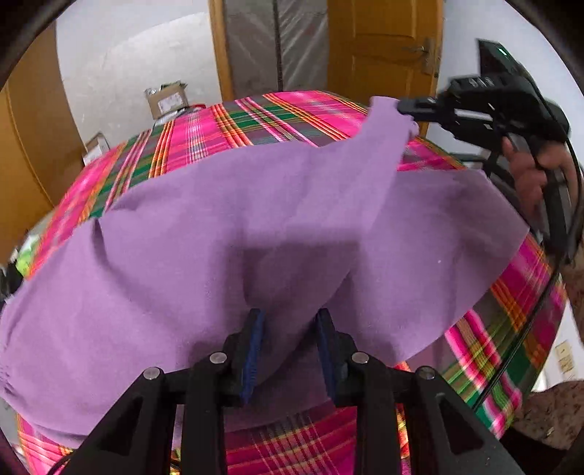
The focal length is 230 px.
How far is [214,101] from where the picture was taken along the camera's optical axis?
41.20 inches

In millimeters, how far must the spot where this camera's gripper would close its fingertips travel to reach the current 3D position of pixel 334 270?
38

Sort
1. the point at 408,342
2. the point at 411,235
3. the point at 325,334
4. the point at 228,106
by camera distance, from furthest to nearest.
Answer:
the point at 228,106
the point at 411,235
the point at 408,342
the point at 325,334

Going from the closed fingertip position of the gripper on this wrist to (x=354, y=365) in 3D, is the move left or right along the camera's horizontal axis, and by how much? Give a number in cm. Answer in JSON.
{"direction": "right", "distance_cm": 2.4}

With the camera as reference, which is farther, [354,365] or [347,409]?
[347,409]

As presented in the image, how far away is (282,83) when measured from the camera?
131.6 cm

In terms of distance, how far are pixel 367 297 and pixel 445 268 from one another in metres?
0.077

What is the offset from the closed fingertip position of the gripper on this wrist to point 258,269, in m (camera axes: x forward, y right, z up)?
(0.011, -0.019, 0.026)

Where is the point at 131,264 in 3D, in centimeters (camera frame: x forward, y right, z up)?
(13.4, -11.5, -0.6)

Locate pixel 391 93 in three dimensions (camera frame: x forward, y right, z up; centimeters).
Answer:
(82.8, 52.4, 83.2)

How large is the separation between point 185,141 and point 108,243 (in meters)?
0.274

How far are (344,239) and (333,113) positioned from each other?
361mm

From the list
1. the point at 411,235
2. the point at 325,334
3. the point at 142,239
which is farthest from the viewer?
the point at 411,235

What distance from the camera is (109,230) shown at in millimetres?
146

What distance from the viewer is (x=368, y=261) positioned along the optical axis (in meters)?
0.154

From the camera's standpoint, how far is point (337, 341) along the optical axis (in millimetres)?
89

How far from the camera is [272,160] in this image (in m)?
0.181

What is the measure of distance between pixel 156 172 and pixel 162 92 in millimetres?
1023

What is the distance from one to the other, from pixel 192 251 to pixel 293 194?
8.6 cm

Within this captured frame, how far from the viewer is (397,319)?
0.127 meters

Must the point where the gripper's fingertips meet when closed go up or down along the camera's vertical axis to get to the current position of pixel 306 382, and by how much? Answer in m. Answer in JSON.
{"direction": "down", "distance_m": 0.034}

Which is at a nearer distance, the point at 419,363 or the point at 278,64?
the point at 419,363

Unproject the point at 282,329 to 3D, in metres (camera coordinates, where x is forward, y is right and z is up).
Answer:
(0.119, -0.004, -0.040)

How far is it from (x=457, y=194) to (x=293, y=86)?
170.0 cm

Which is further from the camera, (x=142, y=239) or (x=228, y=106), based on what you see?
(x=228, y=106)

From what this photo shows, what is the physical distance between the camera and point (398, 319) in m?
0.127

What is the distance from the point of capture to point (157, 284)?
12.8 centimetres
